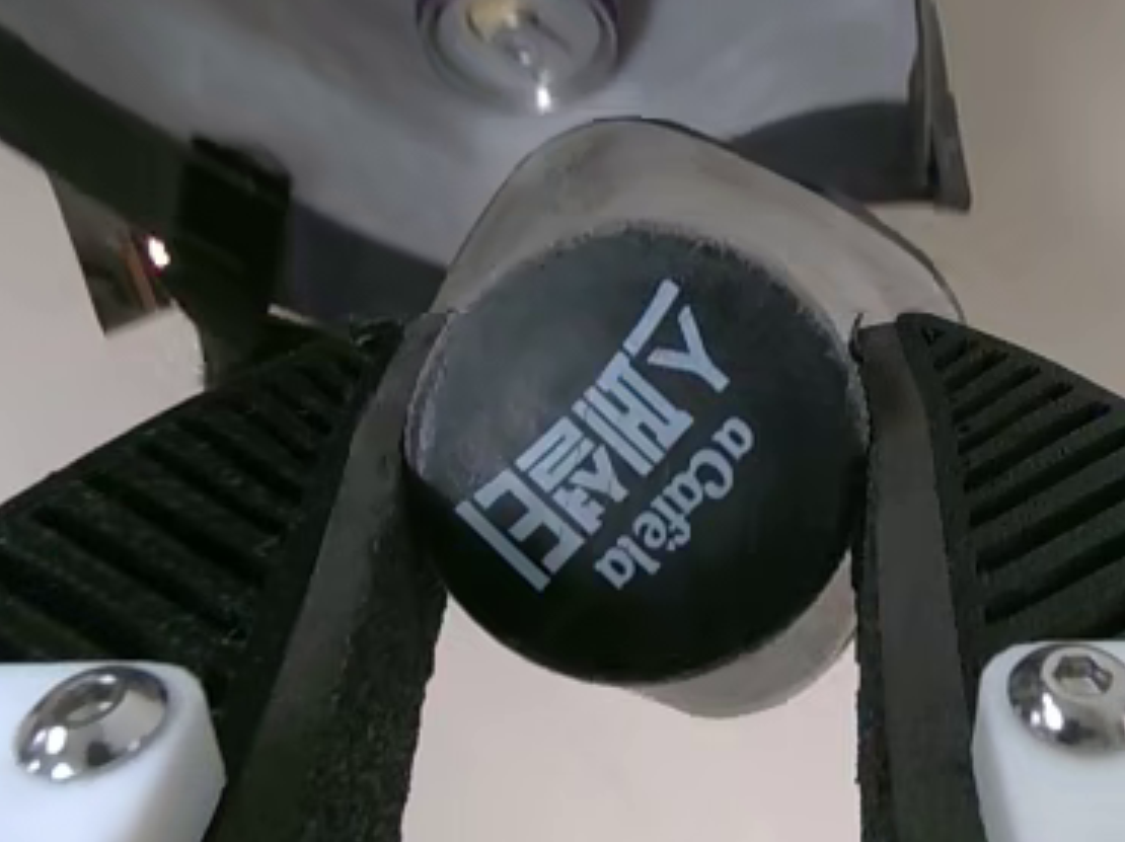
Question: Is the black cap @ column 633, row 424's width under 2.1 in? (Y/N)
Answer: Y.

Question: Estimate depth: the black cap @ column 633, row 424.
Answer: 96 mm.

